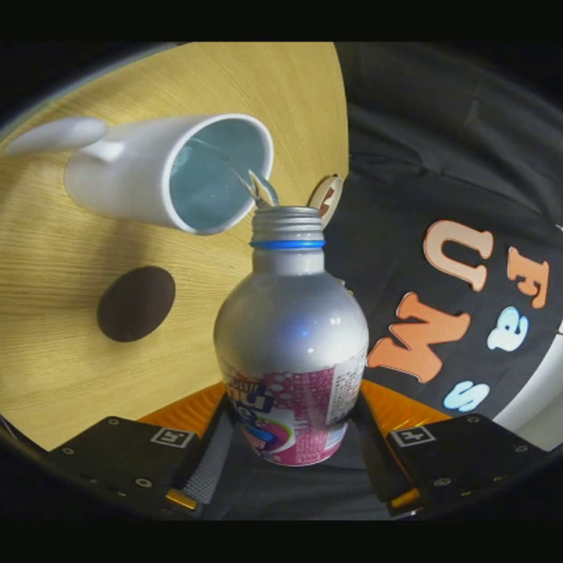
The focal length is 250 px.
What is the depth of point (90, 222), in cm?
13.1
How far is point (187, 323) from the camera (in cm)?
32.2
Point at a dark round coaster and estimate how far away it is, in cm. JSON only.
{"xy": [135, 303], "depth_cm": 21.5}
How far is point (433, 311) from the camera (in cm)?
76.2
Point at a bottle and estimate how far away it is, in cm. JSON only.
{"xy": [292, 337], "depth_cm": 8.3}
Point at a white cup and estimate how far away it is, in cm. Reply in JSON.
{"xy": [149, 174], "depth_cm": 8.2}
